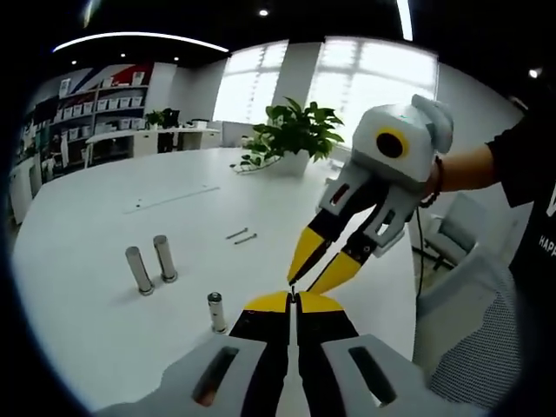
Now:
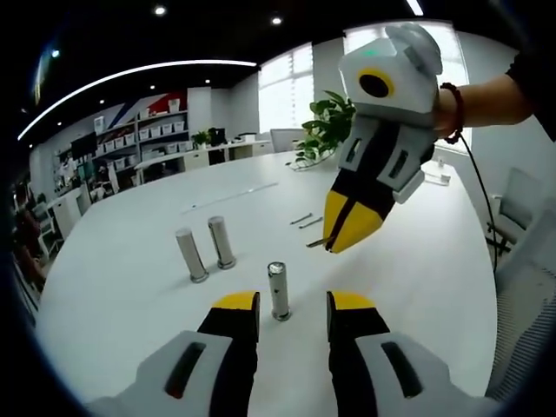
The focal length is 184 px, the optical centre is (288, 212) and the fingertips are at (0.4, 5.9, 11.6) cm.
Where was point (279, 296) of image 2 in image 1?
[217, 317]
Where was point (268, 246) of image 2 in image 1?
[207, 261]
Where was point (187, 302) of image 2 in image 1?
[135, 316]
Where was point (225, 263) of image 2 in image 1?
[168, 277]
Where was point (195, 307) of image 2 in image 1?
[145, 320]
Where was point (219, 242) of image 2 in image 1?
[163, 259]
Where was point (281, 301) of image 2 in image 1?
[219, 321]
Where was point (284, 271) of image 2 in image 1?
[220, 300]
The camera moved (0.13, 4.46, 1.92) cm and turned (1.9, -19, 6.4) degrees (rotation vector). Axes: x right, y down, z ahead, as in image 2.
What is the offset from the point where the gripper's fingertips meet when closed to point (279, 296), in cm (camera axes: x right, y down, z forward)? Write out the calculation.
Match in image 1: (217, 317)
Lens distortion: too large to triangulate
Depth ≈ 13.7 cm
Right of the camera ≈ -0.7 cm
Down from the camera ≈ 6.7 cm
From the fingertips = (right, down, depth) − fingertips = (-0.7, 6.7, 13.7) − (0.4, 5.9, 11.6) = (-1.1, 0.8, 2.1) cm
Would closing now pinch that exact spot? no
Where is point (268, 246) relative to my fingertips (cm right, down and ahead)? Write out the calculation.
Match in image 1: (207, 261)
Lens distortion: too large to triangulate
Depth ≈ 26.4 cm
Right of the camera ≈ -3.0 cm
Down from the camera ≈ 5.0 cm
From the fingertips = (right, down, depth) − fingertips = (-3.0, 5.0, 26.4) − (0.4, 5.9, 11.6) = (-3.4, -0.9, 14.8) cm
Would closing now pinch that exact spot? no
